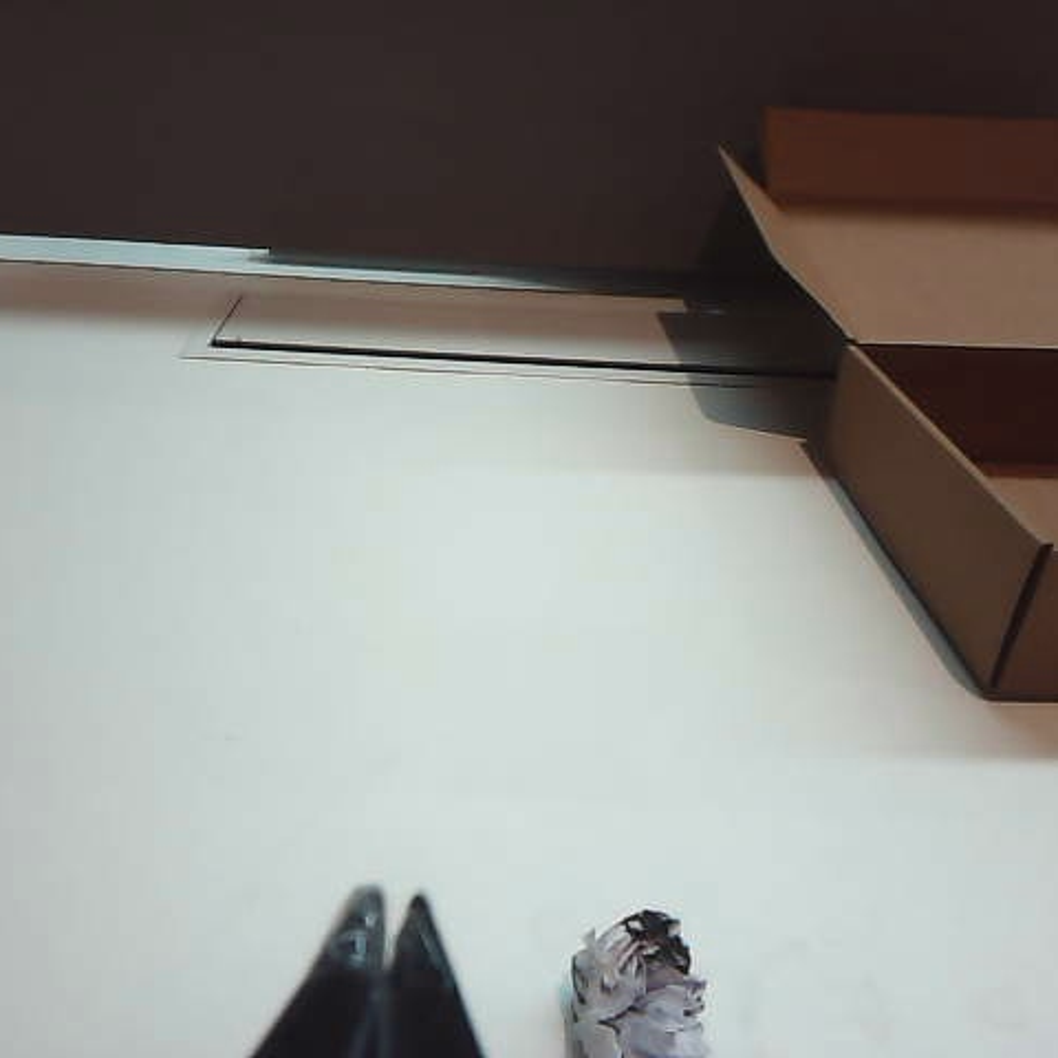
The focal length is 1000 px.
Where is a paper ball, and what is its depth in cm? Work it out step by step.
Pixel: (638, 997)
Edges: (569, 984), (706, 984)
Size in the image = 706 - 569 = 137 px
True size ~ 3.2 cm
Distance from the camera = focal length * true size / size in the image = 1000 * 3.2 / 137 = 23.4 cm
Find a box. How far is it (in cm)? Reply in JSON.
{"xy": [1001, 422], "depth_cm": 50.1}
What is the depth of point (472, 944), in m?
0.26
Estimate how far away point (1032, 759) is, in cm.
33.0
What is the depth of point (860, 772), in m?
0.32
